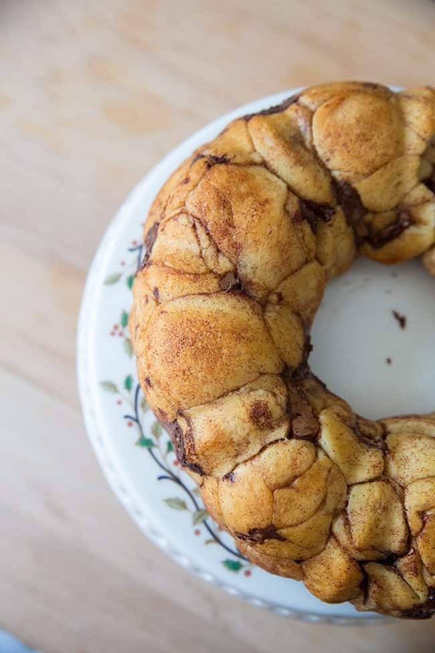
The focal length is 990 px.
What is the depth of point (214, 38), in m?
0.570
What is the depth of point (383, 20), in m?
0.563
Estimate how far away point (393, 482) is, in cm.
42.6
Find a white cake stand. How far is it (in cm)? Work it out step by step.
Position in the image: (334, 358)
Edges: (142, 527), (359, 262)
Size in the image = sqrt((359 - 142)^2 + (527 - 262)^2) = 343 px
True size ≈ 17.0 cm
Distance = focal length * true size / size in the image = 990 * 17.0 / 343 = 49.1 cm
